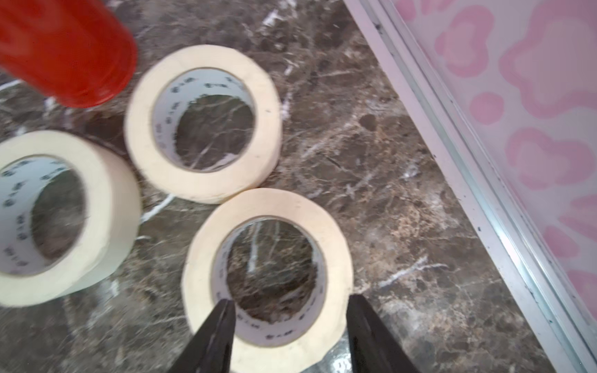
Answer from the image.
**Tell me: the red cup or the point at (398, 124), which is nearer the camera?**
The red cup

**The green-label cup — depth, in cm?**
I can't tell, because I don't see any green-label cup.

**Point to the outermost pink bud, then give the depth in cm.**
I can't spot any outermost pink bud.

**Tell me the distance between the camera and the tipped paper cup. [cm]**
I don't see any tipped paper cup in this image.

